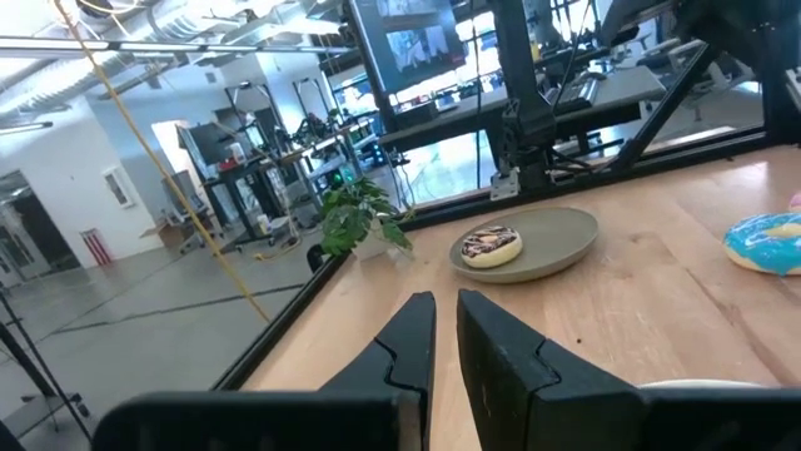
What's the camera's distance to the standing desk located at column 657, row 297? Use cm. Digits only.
37.5
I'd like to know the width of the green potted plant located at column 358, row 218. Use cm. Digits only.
12.9
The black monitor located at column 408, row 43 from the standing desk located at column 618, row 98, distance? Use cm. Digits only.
65.5
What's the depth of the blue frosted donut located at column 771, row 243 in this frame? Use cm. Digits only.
35.4
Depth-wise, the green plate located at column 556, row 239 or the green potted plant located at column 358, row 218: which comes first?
green plate
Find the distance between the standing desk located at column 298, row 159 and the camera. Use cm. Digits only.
418.2
